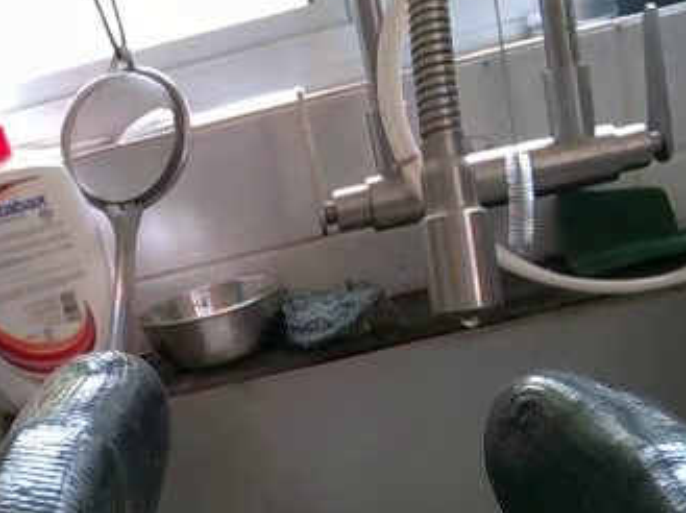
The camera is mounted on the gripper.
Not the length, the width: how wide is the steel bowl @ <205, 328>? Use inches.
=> 2.9in
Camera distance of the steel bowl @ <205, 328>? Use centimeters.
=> 45.9cm
